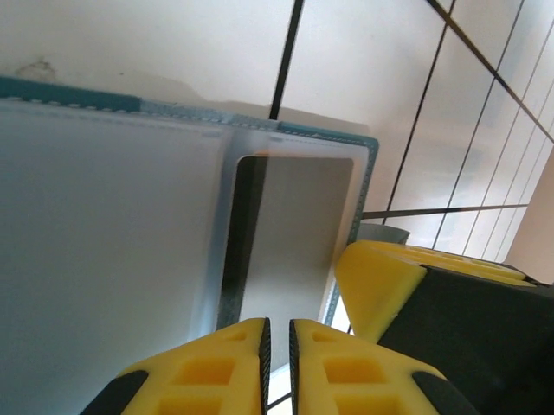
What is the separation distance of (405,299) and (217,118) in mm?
78

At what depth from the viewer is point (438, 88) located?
181 millimetres

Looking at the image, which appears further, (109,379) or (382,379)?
(109,379)

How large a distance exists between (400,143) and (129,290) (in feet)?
0.469

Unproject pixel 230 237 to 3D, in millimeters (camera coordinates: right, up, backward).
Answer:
(-12, -8, -95)

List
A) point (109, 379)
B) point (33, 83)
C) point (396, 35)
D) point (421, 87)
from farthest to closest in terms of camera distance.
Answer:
point (421, 87)
point (396, 35)
point (109, 379)
point (33, 83)

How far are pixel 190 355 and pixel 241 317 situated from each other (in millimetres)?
40

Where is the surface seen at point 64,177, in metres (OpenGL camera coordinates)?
(-0.039, 0.006, -0.062)

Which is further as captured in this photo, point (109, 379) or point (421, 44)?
point (421, 44)

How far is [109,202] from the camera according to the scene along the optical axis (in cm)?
6.9

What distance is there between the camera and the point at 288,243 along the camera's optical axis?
115mm

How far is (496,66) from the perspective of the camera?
0.230 m

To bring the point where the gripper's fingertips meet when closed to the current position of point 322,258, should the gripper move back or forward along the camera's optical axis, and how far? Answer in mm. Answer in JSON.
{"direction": "forward", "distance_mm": 40}

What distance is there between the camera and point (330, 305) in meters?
0.154

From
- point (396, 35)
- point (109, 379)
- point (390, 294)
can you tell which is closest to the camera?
point (109, 379)

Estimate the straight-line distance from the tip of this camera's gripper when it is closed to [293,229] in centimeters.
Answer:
3.5

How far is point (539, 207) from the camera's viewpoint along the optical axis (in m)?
0.570

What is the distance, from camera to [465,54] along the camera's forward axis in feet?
0.625

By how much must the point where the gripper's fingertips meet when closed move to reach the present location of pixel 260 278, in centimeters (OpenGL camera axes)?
(-0.6, 1.2, -1.6)

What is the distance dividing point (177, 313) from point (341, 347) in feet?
0.146

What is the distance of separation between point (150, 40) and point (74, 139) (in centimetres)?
3.0

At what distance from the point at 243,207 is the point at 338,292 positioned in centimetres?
8.2

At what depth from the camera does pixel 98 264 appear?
0.238 ft

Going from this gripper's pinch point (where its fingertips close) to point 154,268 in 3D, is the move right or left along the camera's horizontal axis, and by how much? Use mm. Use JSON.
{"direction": "left", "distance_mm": 30}

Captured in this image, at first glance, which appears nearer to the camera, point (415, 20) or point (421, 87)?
point (415, 20)

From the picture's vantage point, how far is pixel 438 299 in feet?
0.334

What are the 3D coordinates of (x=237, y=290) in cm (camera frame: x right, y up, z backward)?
(-1.2, -2.5, -10.5)
